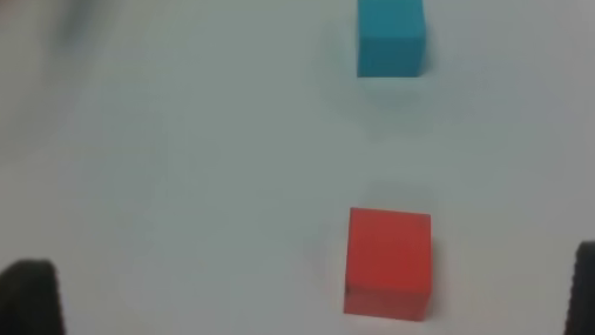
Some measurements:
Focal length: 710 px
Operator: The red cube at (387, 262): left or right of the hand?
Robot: right
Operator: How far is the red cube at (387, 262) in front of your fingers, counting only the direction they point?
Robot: about 0.178 meters
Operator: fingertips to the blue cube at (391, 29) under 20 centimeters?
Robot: no
